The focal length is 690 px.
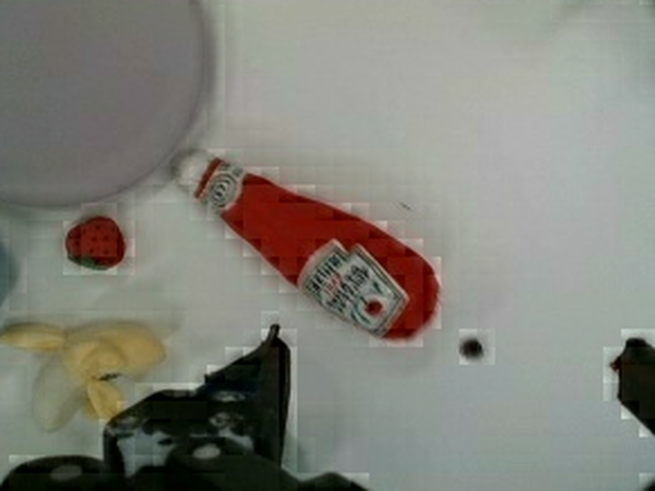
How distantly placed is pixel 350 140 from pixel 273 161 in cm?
6.4

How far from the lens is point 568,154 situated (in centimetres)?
55.6

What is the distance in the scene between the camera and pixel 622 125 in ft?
1.828

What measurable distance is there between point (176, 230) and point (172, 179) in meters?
0.044

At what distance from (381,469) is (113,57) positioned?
0.371 m

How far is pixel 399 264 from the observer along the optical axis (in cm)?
52.4

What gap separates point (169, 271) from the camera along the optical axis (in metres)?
0.551

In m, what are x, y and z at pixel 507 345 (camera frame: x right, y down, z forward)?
(0.139, 0.077, 0.540)

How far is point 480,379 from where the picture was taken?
1.761 feet

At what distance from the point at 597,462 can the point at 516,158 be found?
23.9 cm

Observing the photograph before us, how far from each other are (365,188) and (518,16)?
19.0 centimetres

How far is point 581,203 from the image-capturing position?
0.552m

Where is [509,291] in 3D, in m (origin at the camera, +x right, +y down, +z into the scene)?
(0.142, 0.036, 0.545)

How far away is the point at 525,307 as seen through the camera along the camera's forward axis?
1.783ft

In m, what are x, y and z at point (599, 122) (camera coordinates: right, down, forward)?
(0.217, -0.098, 0.558)

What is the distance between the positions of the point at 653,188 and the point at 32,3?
493 mm

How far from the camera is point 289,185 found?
0.555 m

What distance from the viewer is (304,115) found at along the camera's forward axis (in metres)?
0.560
